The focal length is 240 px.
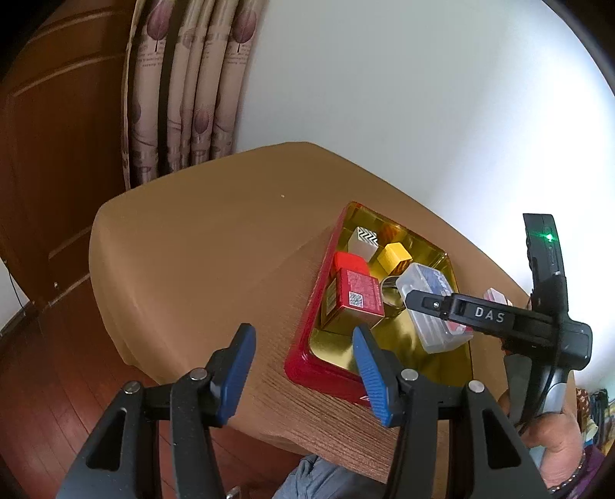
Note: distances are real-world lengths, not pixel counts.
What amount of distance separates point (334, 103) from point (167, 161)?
0.56m

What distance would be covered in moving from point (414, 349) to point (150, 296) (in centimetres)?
31.1

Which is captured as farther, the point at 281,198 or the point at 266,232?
the point at 281,198

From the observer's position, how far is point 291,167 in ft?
1.63

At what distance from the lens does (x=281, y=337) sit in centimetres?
22.7

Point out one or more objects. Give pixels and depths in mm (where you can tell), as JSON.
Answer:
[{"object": "curtain", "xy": [185, 96], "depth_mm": 531}, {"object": "floss box", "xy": [436, 334]}, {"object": "wooden door", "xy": [50, 153]}, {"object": "brown table", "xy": [211, 249], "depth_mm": 279}, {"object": "red box", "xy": [356, 299], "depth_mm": 205}, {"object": "tray", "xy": [384, 345]}]

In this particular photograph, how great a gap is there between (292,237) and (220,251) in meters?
0.11

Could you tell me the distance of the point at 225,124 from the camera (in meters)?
0.71

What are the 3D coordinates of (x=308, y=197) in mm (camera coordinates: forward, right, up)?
(426, 7, 118)

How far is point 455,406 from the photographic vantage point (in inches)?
2.34

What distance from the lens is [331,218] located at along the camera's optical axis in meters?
0.40

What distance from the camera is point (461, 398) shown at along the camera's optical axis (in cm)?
6.2

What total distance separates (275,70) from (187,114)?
0.32 m

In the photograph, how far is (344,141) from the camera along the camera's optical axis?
607mm

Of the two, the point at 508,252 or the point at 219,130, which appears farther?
the point at 219,130

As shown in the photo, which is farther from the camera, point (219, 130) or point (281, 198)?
point (219, 130)

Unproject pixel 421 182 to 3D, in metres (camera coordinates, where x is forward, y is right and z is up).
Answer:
(0.547, 0.308, 0.210)

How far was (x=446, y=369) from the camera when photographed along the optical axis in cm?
21.6
